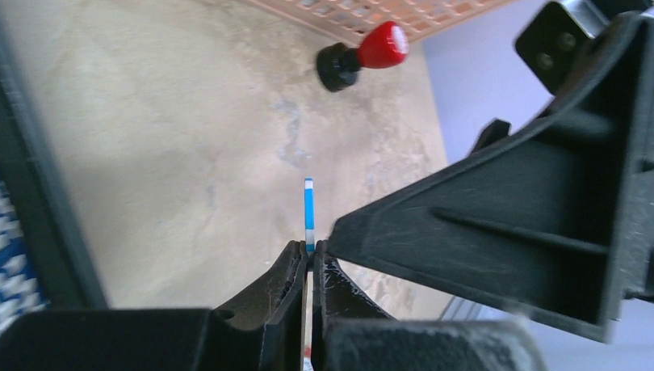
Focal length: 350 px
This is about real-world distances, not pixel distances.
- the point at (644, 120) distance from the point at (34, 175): 18.2 cm
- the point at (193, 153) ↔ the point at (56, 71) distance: 7.4 cm
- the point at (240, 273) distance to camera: 22.2 cm
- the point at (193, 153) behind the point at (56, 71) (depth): 4.9 cm
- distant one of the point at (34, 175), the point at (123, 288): the point at (123, 288)
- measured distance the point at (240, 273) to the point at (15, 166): 13.9 cm
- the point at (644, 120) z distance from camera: 9.9 cm
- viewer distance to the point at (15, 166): 10.3 cm
